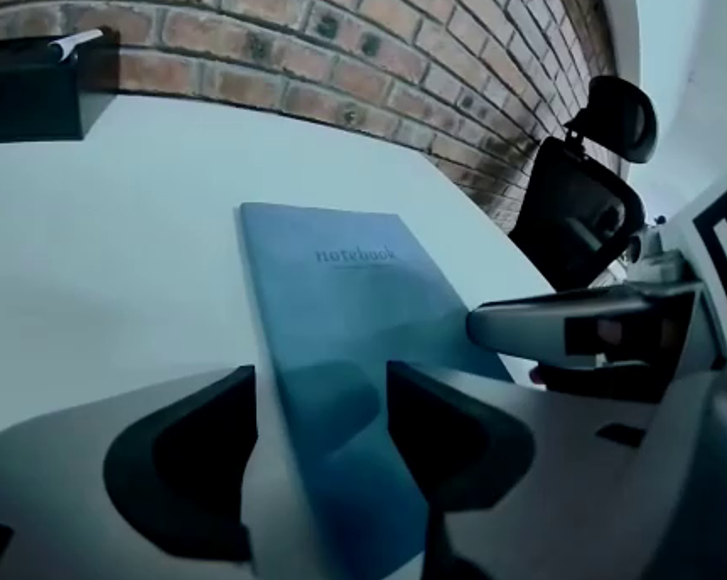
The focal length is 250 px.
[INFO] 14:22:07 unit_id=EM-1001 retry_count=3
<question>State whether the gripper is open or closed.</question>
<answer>Open</answer>
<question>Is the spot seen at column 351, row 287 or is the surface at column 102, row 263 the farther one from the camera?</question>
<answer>the spot seen at column 351, row 287</answer>
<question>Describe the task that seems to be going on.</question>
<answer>The gripper seems to be reaching for the notebook on the table.</answer>
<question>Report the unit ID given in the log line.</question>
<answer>The unit ID is EM-1001.</answer>
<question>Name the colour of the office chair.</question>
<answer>Black</answer>
